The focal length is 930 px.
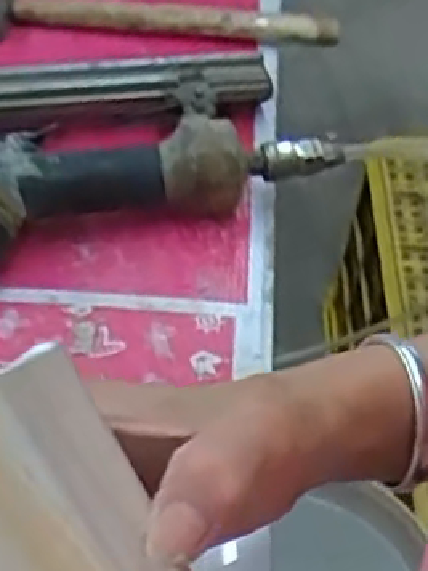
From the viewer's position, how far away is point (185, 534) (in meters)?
0.253

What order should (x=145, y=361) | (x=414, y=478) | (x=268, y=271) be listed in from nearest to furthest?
(x=414, y=478), (x=145, y=361), (x=268, y=271)

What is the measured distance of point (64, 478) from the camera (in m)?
0.259

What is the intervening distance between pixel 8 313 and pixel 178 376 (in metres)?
0.099

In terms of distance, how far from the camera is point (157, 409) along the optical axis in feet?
0.977

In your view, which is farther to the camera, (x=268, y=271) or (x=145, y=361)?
(x=268, y=271)

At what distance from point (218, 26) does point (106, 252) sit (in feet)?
0.737

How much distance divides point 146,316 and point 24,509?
0.247 meters

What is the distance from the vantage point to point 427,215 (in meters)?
1.150

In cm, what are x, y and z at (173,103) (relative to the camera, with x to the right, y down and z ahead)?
(-2.5, -11.1, 59.1)

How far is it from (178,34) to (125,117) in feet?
0.352

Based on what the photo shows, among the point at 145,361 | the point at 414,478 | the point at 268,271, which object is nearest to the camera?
the point at 414,478

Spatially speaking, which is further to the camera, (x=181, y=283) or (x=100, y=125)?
(x=100, y=125)

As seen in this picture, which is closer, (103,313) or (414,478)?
(414,478)

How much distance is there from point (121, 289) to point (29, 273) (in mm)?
52

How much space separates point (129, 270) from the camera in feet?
1.707

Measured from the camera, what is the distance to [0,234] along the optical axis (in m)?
0.490

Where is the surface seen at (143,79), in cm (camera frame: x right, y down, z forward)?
(-4.4, -12.7, 60.1)

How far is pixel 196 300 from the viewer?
0.514 meters

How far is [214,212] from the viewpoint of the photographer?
549mm

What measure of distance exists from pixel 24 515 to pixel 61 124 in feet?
1.172

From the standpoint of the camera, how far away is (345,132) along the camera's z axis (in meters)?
1.714

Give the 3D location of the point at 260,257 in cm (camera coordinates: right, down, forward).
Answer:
(2.6, -1.5, 53.7)
